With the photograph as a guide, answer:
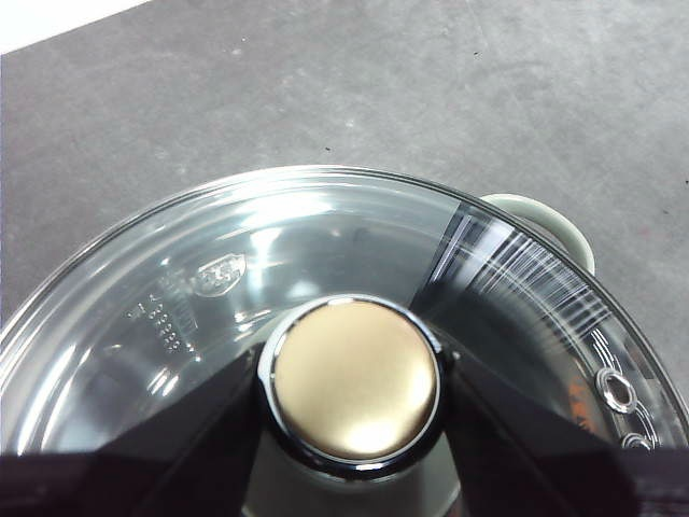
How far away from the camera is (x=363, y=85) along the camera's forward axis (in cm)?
48.9

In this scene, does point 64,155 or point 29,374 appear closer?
point 29,374

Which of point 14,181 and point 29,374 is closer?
point 29,374

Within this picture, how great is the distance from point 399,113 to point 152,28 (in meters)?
0.282

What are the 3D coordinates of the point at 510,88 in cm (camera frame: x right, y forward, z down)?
(16.2, 50.2, -17.4)

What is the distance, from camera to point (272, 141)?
0.433 metres

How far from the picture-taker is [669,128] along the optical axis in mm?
484

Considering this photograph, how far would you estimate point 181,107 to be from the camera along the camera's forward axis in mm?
450

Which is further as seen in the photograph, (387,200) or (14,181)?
(14,181)

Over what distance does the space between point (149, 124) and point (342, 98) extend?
0.588 feet

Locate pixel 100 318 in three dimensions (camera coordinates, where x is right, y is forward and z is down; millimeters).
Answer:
(-94, 183, 22)

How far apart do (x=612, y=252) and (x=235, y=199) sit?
1.042 feet

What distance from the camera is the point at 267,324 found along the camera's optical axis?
0.149 m

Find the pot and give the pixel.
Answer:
(538,221)

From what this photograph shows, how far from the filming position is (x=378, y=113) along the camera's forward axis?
18.35 inches

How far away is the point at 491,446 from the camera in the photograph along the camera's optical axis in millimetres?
89

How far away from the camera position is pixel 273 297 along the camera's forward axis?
0.209m

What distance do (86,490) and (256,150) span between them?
1.297 ft
